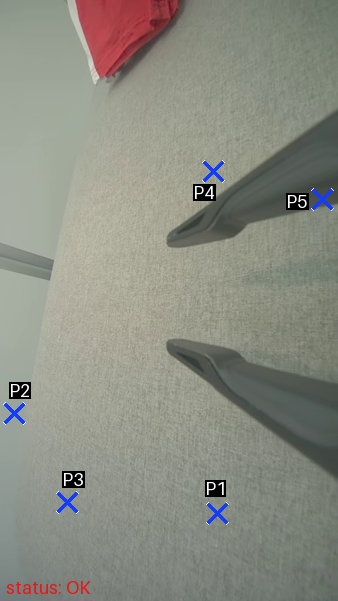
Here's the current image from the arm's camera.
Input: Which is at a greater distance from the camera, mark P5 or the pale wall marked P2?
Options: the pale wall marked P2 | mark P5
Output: the pale wall marked P2
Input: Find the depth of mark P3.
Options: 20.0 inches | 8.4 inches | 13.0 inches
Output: 8.4 inches
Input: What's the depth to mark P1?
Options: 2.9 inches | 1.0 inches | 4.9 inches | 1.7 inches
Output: 4.9 inches
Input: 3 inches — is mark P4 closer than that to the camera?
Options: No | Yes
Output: No
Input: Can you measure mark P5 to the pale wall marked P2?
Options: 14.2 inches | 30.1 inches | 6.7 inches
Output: 30.1 inches
